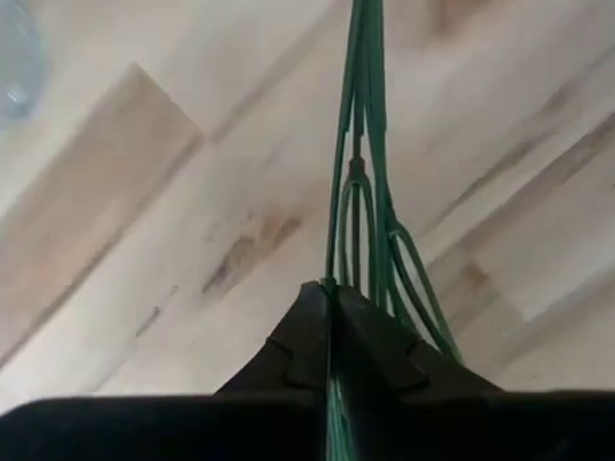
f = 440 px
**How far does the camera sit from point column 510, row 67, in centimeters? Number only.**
15.2

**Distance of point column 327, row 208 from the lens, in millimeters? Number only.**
166

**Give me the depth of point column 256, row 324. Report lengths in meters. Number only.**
0.178

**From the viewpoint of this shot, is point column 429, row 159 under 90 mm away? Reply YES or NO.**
NO.

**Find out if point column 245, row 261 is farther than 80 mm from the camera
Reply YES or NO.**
YES.

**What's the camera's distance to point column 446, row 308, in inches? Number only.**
6.8

